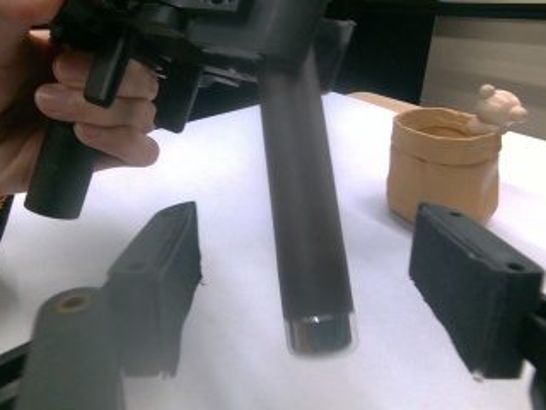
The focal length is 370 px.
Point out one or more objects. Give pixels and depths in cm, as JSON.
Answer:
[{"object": "round dark handle", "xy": [304, 197], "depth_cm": 9.7}]

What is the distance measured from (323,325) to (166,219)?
4.6 centimetres

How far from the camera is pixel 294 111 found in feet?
0.325

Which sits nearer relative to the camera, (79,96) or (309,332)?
(309,332)

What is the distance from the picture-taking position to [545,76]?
4.130ft

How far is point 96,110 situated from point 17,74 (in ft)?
0.140

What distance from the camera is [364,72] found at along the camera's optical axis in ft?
4.232

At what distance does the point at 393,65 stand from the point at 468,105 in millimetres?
423

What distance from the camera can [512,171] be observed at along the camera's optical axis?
0.362 meters

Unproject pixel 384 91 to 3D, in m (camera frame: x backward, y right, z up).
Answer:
(-1.373, 0.415, 0.421)

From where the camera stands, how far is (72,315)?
0.200ft

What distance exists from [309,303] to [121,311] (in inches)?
1.75

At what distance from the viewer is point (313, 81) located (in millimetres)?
102

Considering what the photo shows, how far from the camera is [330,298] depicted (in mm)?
92

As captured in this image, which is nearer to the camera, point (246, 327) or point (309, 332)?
point (309, 332)

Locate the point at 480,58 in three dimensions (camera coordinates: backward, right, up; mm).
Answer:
(-1409, 793, 558)

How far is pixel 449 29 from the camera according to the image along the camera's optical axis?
146.1 centimetres
